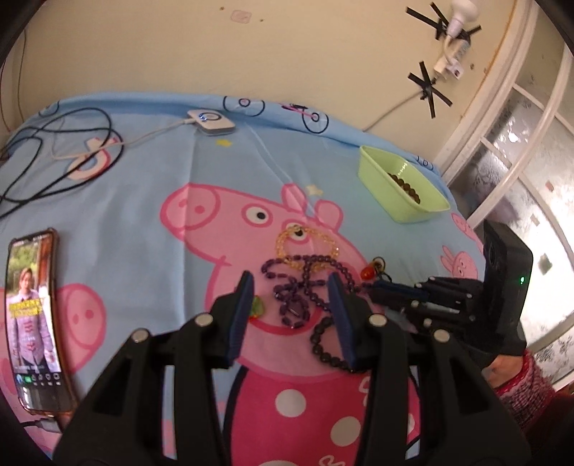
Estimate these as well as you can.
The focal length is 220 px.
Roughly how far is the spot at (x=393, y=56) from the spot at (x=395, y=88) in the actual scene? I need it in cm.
9.1

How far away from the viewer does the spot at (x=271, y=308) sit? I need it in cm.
17.1

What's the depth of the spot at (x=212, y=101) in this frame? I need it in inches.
13.4

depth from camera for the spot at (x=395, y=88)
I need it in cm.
42.8

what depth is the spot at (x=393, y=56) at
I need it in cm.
35.6

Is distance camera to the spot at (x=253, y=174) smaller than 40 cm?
Yes

